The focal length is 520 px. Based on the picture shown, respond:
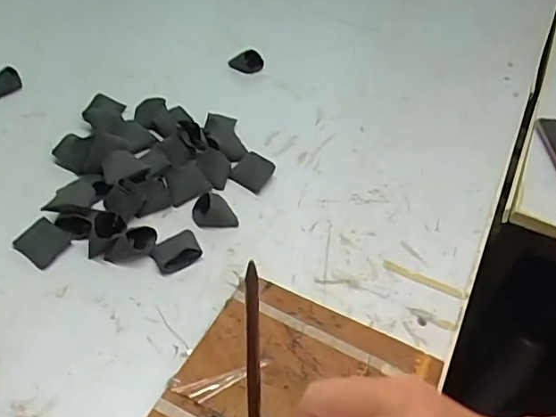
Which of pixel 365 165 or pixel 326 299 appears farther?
pixel 365 165

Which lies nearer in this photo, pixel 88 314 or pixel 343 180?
pixel 88 314

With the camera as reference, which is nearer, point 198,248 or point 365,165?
point 198,248

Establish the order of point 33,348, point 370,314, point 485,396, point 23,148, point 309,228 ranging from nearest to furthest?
point 33,348, point 370,314, point 309,228, point 23,148, point 485,396

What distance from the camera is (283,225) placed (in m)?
0.514

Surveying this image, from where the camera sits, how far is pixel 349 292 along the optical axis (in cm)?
46.5

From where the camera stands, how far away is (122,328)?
0.425 metres

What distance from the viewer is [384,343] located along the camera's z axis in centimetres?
41.9

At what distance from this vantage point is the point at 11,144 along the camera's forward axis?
573mm

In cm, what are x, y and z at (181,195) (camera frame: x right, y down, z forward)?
(-9.6, -1.3, 52.5)

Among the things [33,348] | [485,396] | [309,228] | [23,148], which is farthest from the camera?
[485,396]

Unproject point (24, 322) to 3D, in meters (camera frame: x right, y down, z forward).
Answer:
(-0.202, 0.091, 0.420)

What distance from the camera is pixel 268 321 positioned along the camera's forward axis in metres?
0.425

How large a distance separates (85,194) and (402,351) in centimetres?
32.2

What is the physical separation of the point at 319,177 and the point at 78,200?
245 millimetres

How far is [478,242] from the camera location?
1.689ft

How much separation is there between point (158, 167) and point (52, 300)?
0.550 feet

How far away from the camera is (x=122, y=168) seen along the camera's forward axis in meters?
0.520

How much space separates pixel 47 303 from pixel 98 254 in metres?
0.060

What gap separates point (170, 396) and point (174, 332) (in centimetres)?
6.0

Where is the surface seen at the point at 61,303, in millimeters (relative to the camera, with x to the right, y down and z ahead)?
(-180, 79, 436)

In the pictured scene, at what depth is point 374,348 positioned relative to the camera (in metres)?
0.415

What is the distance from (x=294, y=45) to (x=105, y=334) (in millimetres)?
734
